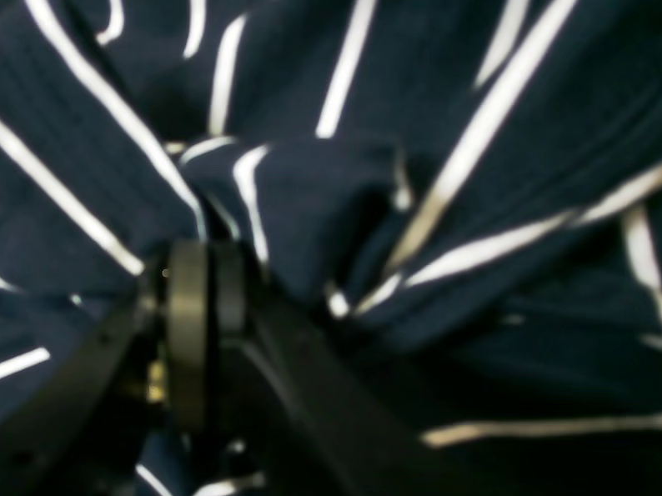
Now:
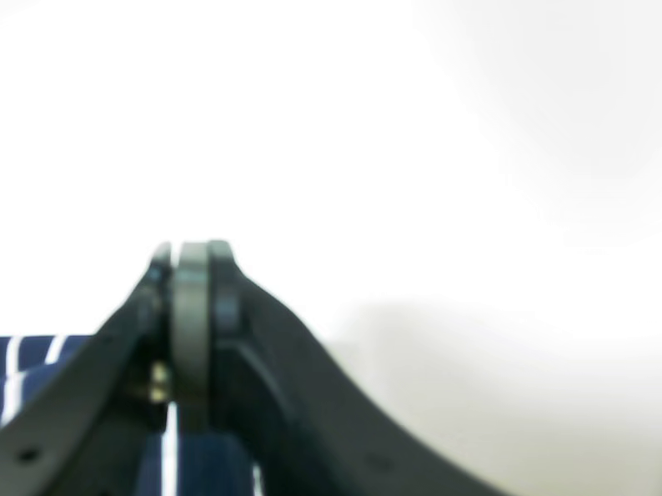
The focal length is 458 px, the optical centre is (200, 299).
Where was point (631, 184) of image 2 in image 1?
out of view
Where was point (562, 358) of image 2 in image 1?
out of view
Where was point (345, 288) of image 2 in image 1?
out of view
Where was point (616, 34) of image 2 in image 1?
out of view
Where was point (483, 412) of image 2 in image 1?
out of view
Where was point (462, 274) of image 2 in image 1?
out of view
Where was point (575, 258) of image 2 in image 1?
out of view
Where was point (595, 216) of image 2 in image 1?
out of view
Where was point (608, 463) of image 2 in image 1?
out of view
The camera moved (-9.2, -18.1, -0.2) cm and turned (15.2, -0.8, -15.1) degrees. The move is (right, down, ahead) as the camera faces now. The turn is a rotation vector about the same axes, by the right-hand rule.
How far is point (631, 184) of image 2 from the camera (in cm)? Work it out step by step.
Same point in image 1: out of view, so can't triangulate
Depth by eye ≈ 16.4 cm
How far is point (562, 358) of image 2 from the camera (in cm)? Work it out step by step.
Same point in image 1: out of view, so can't triangulate
Depth by eye ≈ 15.9 cm
